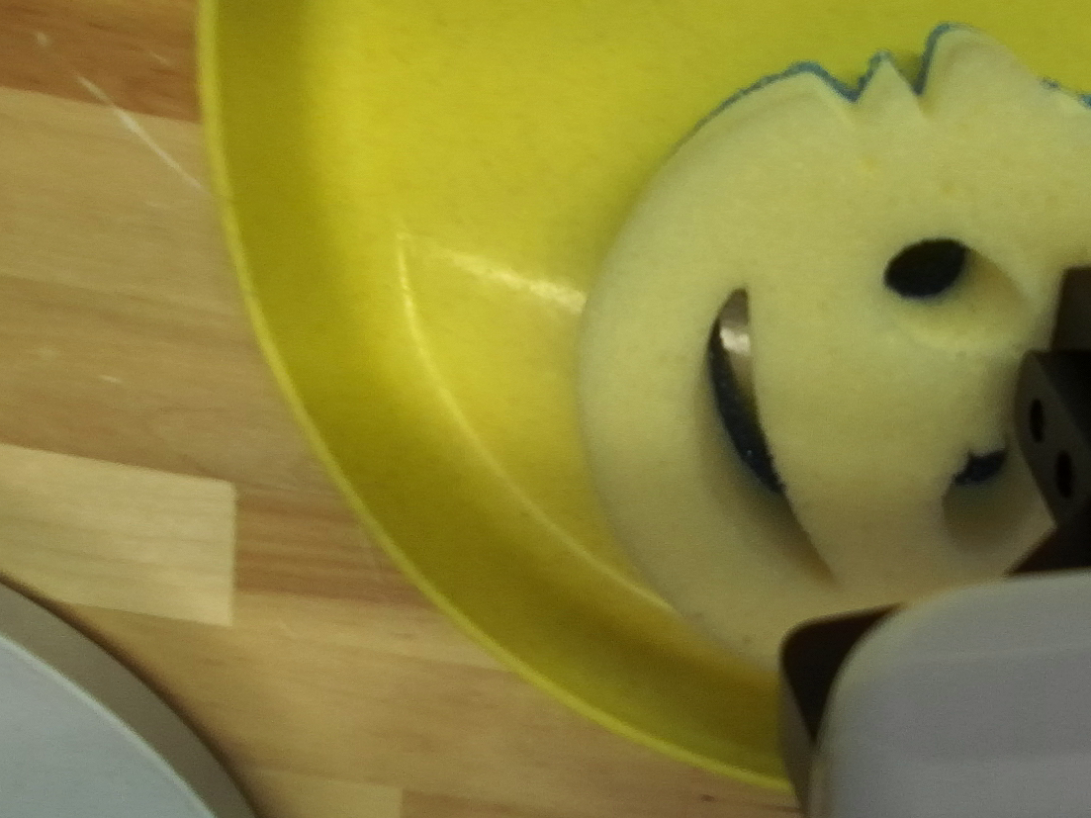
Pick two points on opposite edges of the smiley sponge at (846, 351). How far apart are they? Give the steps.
Actual span ≈ 10.6 cm
Opposite edges: (706, 629), (1002, 46)
Span in pixels = √((1002 − 706)² + (629 − 46)²) = 654 px
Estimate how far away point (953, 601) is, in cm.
7.8
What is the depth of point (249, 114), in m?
0.174
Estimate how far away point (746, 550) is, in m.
0.176
